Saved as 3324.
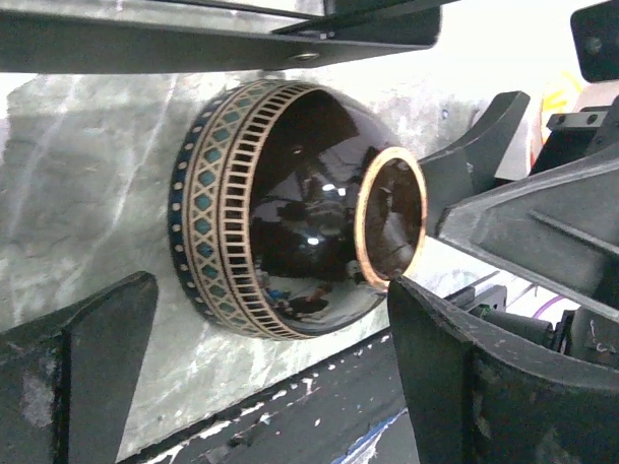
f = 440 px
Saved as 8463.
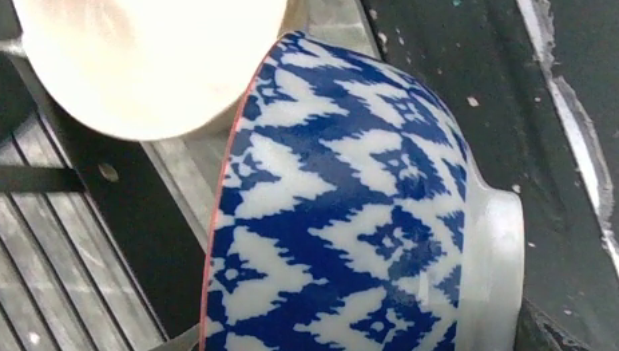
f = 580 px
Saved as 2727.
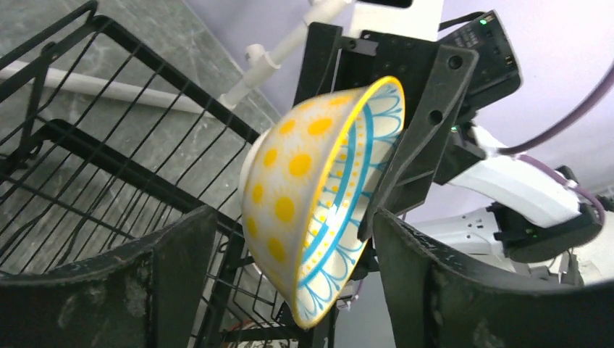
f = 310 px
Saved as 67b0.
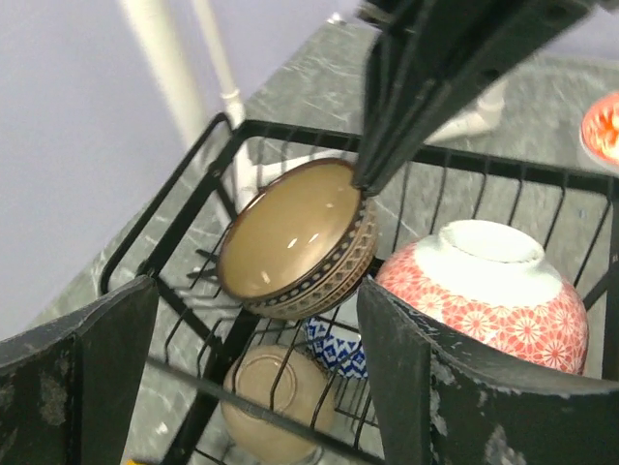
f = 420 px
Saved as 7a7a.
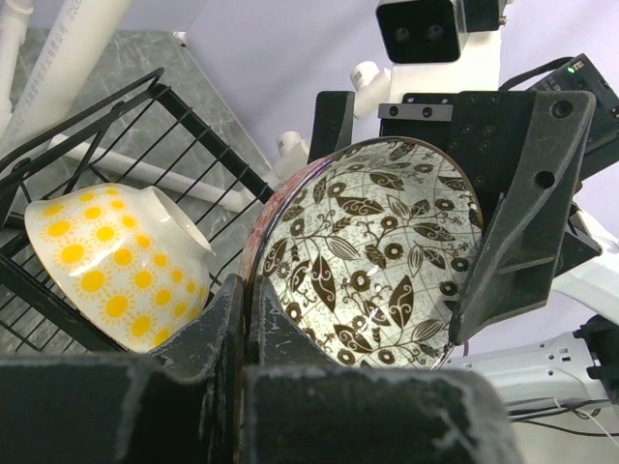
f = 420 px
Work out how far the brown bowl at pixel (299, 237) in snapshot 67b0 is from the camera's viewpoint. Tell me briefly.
Depth: 241 millimeters.
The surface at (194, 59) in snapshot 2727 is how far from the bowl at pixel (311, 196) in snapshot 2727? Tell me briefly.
Somewhere around 632 millimeters.
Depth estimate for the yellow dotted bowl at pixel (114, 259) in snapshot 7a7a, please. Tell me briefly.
About 190 millimeters.
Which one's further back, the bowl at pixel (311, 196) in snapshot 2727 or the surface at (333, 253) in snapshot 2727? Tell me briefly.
The surface at (333, 253) in snapshot 2727, I'd say.
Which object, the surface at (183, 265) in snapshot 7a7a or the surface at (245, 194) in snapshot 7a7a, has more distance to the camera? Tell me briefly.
The surface at (245, 194) in snapshot 7a7a, I'd say.
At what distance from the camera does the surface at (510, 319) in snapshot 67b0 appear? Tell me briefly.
Maybe 187 millimeters.
